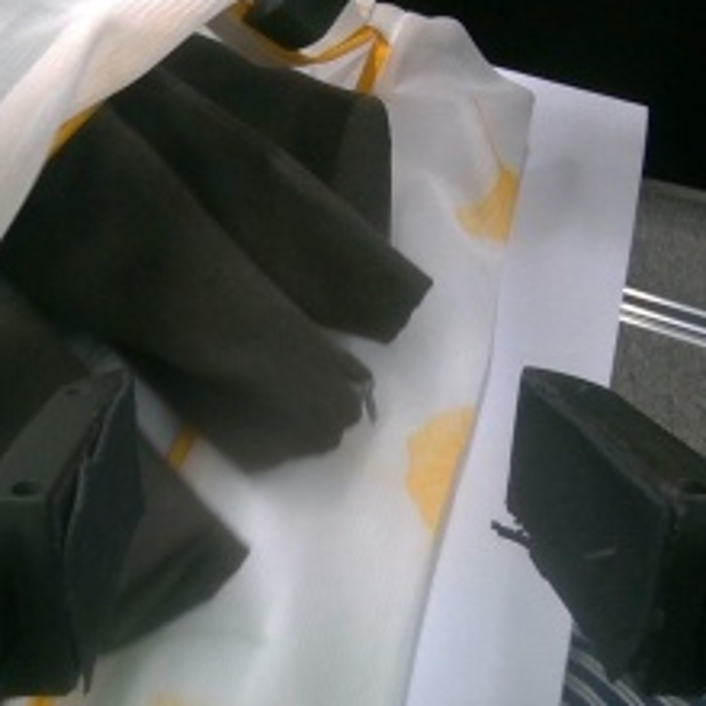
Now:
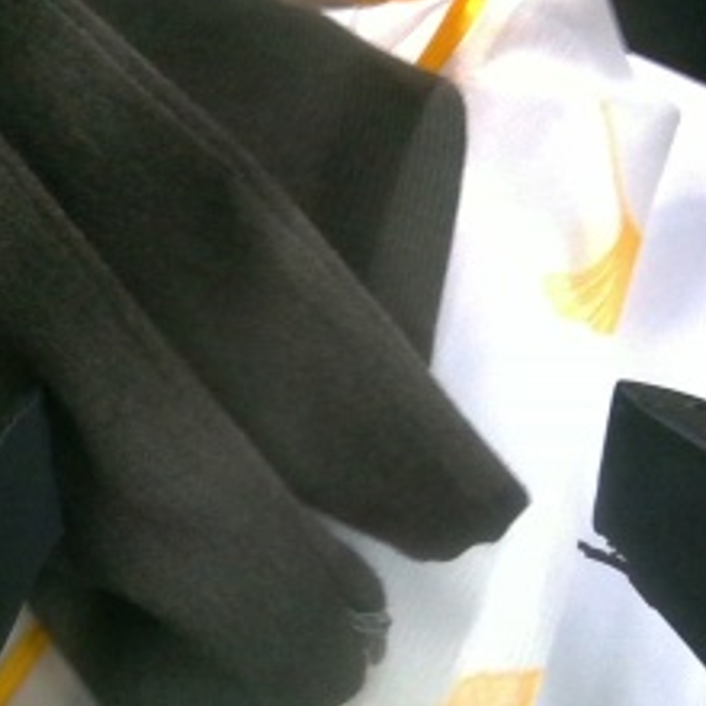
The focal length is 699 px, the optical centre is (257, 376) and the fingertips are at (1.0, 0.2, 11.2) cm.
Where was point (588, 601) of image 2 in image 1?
[500, 360]
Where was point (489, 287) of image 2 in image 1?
[419, 217]
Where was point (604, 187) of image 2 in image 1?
[485, 150]
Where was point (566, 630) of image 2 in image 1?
[489, 379]
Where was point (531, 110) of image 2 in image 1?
[432, 109]
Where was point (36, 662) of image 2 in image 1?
[185, 445]
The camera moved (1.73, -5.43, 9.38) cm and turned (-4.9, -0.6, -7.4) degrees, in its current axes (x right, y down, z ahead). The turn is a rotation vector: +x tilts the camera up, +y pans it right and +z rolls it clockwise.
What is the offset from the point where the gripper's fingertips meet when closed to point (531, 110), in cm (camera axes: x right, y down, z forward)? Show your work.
Same point in image 1: (432, 109)
Lens distortion: small
With the camera's turn undone = (432, 109) rotated by (4.9, 0.6, 7.4) degrees = (484, 64)
Shift in x = 484 - 531 = -47 px
Pixels from centre = 484 - 257 = 227 px
Depth = (focal length * move right - pixels from centre * move ahead) / shift = (699 * 1.73 - 227 * 9.38) / (-47) = (1209.27 - 2129.26) / (-47) = -919.99 / (-47) = 19.6 cm
Right of the camera = (x - centre x) * depth / focal length = (531 - 257) * 19.6 / 699 = 7.7 cm
Down from the camera = (y - centre y) * depth / focal length = (110 - 376) * 19.6 / 699 = -7.5 cm
From the fingertips = (right, down, depth) - fingertips = (7.7, -7.5, 19.6) - (1.0, 0.2, 11.2) = (6.7, -7.7, 8.4) cm
If I closed now, would that point be between the fingertips? no
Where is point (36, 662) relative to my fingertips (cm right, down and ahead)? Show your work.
Same point in image 1: (185, 445)
Lens distortion: small
With the camera's turn undone = (185, 445) rotated by (4.9, 0.6, 7.4) degrees = (188, 376)
Shift in y = 376 - 662 = -286 px
Pixels from centre = 376 - 376 = 0 px
Depth = (focal length * move down - pixels from centre * move ahead) / shift = (699 * (-5.43) - 0 * 9.38) / (-286) = (-3795.57 - 0) / (-286) = -3795.57 / (-286) = 13.3 cm
Right of the camera = (x - centre x) * depth / focal length = (36 - 257) * 13.3 / 699 = -4.2 cm
Down from the camera = (y - centre y) * depth / focal length = (662 - 376) * 13.3 / 699 = 5.4 cm
From the fingertips = (right, down, depth) - fingertips = (-4.2, 5.4, 13.3) - (1.0, 0.2, 11.2) = (-5.2, 5.2, 2.1) cm
If I closed now, would that point be between the fingertips? no
